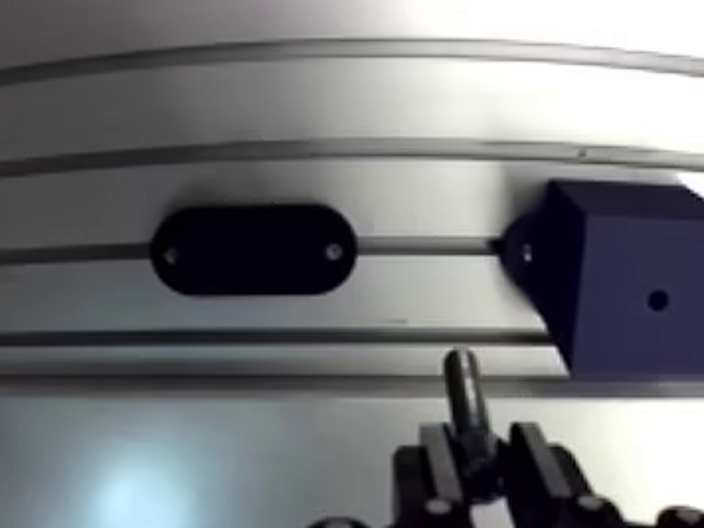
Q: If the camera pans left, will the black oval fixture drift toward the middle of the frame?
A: yes
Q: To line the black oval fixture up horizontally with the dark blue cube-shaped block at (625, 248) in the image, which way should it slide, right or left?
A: right
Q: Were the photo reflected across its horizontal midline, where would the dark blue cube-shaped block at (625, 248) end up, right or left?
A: right
